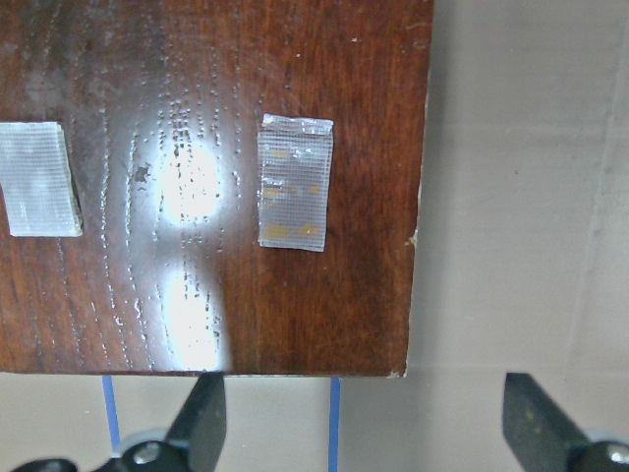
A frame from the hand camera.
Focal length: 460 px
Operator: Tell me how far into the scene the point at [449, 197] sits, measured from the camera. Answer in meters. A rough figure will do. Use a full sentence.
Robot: The depth of the point at [449, 197] is 0.42m.
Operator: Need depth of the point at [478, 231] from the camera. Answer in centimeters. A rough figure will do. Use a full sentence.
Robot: The point at [478, 231] is at a depth of 43cm.
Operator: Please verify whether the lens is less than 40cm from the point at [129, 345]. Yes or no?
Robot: Yes
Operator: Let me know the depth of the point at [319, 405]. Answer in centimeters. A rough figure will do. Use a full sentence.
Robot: The z-distance from the camera to the point at [319, 405] is 48cm.
